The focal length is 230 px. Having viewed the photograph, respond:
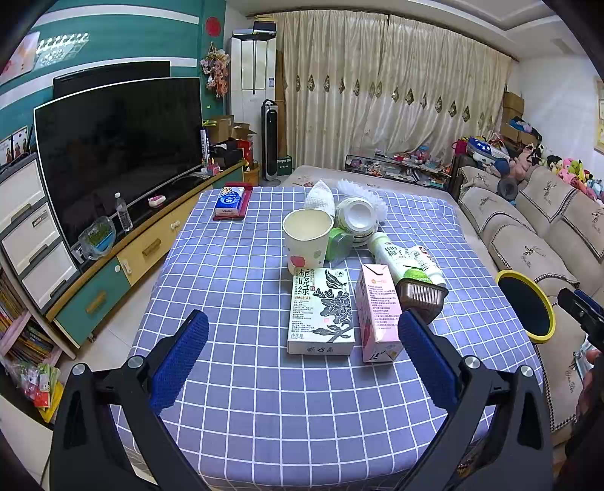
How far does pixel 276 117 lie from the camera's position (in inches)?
85.18

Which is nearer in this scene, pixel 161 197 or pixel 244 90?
pixel 161 197

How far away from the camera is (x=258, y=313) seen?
0.291 meters

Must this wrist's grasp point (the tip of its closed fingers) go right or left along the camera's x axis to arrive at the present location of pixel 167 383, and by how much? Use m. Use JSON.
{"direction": "left", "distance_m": 0.047}

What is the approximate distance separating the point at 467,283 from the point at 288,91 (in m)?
2.940

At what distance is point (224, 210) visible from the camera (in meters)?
0.470

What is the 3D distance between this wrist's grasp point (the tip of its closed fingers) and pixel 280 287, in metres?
0.202

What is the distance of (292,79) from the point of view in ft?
7.601

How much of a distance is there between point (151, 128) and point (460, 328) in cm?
188.6

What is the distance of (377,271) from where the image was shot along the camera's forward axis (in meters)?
0.293

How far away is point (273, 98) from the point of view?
2.203 metres

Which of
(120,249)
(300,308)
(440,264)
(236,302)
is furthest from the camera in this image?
(120,249)

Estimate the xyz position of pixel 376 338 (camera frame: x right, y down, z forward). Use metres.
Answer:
(0.077, 0.090, 0.212)

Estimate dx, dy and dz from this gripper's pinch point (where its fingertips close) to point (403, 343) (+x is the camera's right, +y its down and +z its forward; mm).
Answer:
(51, 11, -32)

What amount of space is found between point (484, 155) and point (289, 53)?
2.509 m

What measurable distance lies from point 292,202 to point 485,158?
2.385 meters

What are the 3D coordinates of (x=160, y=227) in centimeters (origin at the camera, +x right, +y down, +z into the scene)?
(-88.2, -13.9, 127.7)

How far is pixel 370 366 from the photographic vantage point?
0.232 m

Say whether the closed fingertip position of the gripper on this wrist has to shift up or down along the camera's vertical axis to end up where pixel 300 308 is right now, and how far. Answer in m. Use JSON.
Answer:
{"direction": "down", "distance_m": 0.034}

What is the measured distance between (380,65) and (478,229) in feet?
6.947

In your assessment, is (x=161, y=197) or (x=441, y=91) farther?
(x=441, y=91)

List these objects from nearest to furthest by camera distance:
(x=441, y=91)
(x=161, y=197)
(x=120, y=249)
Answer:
(x=120, y=249), (x=161, y=197), (x=441, y=91)

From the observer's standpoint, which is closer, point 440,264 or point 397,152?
point 440,264

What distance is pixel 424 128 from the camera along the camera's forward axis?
227.7 centimetres

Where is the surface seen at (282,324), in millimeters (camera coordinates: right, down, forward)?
(-21, 94, 279)

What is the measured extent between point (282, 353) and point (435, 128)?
3059 mm

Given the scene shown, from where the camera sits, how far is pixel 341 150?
2727 millimetres
